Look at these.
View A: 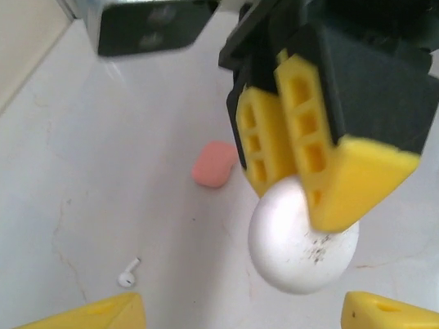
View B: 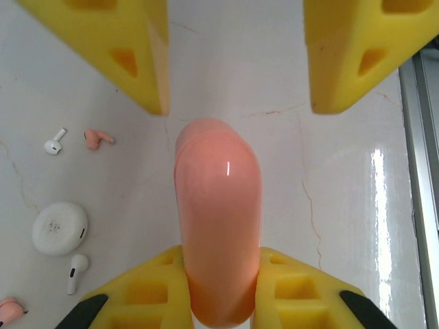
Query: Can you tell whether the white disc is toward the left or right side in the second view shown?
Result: Left.
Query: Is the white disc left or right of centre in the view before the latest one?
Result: Right.
